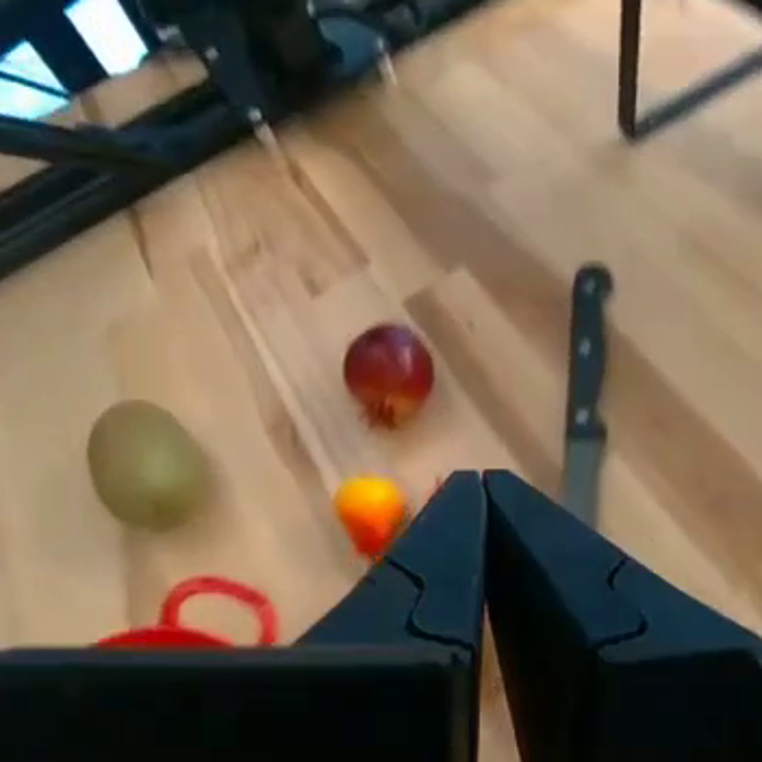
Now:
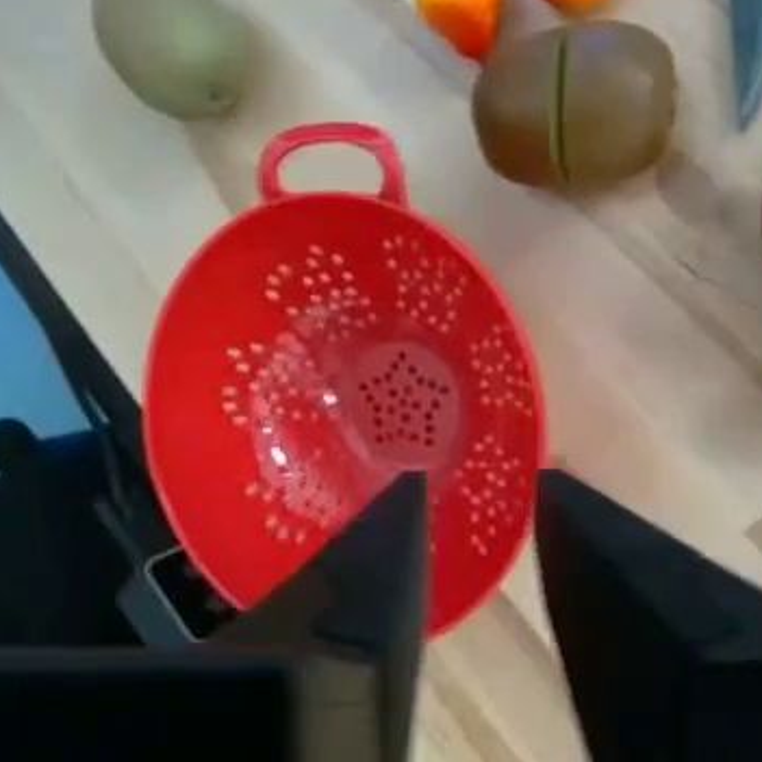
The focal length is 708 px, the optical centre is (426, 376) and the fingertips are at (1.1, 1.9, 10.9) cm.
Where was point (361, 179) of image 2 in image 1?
[241, 630]
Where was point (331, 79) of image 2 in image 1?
[254, 531]
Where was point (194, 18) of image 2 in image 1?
[168, 457]
